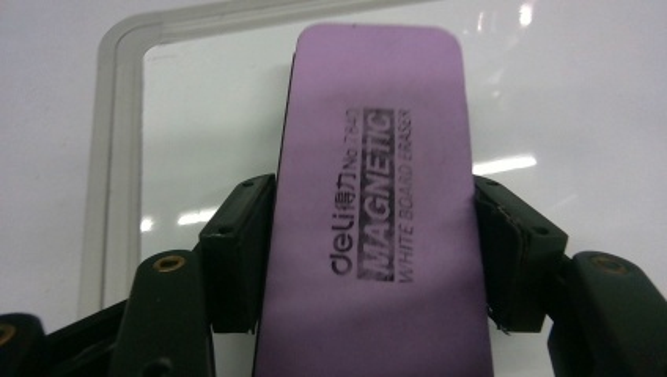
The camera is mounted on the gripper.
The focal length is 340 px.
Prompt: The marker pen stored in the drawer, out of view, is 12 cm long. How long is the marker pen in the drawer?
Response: 12 cm

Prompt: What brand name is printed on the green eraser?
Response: The eraser is purple, not green; it says deli.

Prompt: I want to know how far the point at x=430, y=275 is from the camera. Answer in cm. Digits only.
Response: 7.7

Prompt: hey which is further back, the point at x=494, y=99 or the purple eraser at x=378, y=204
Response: point at x=494, y=99

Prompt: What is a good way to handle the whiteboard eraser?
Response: Hold it by its two long sides with light, even pressure so it isn't squashed.

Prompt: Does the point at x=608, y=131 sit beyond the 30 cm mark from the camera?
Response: No.

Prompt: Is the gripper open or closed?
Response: It is closed on the eraser, with a finger against each side.

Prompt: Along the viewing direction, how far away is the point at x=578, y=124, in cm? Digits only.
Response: 12.3

